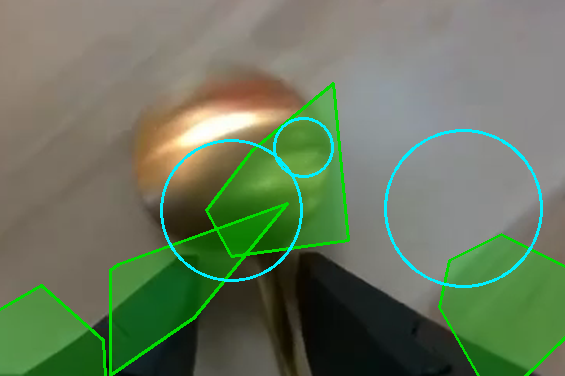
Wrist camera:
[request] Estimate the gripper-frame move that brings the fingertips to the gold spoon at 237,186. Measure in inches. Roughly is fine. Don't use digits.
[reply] zero inches to the left; one inch up; zero inches back
